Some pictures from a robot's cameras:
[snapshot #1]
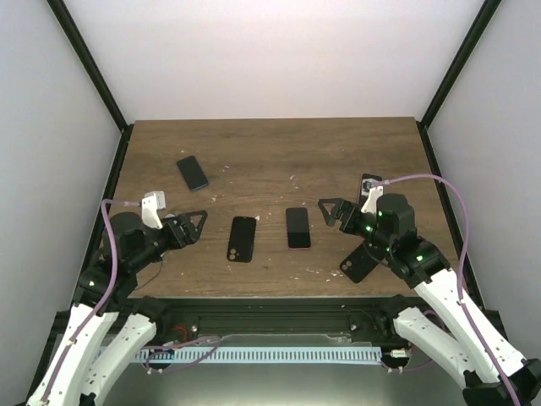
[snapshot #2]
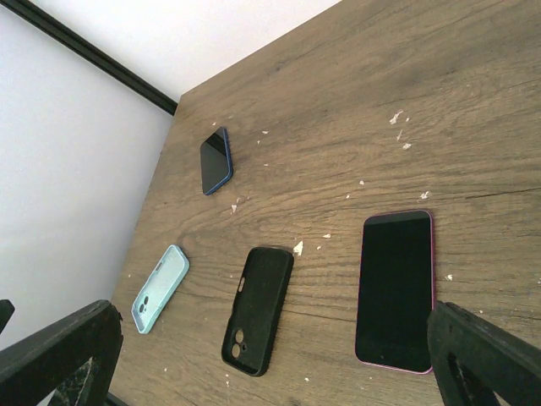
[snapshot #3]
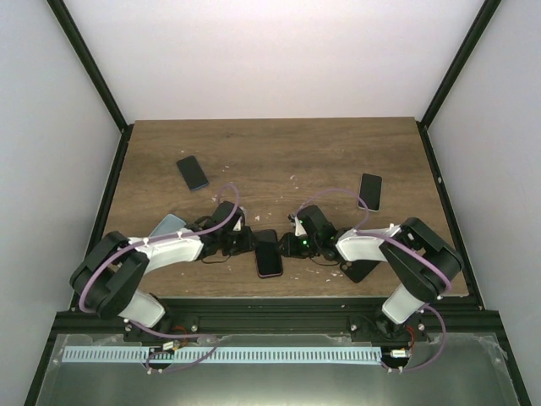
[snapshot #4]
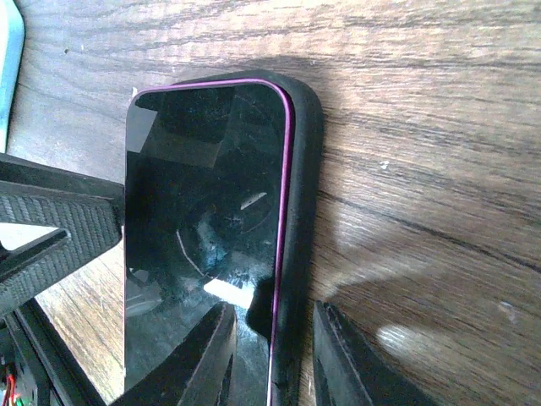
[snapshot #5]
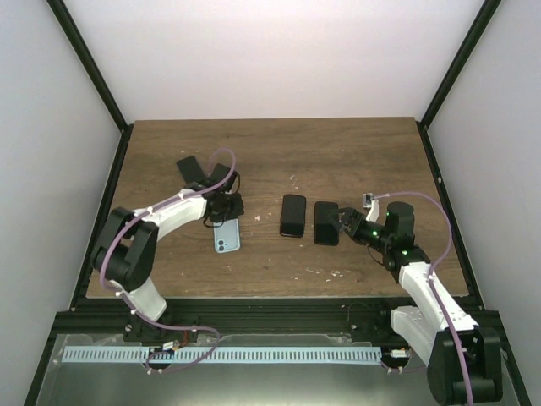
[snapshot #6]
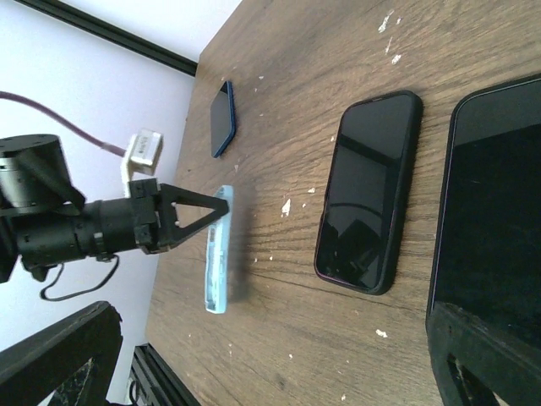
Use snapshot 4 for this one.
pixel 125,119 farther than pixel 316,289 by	3 inches
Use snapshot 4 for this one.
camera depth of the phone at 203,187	4 inches
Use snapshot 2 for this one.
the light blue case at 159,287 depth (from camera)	23 inches
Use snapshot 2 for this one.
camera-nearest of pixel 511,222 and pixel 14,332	Pixel 511,222
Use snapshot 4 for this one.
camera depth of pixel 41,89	10 inches
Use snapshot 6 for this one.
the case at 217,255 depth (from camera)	15 inches
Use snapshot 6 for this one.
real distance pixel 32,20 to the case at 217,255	29 inches
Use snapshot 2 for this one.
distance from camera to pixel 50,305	27 inches
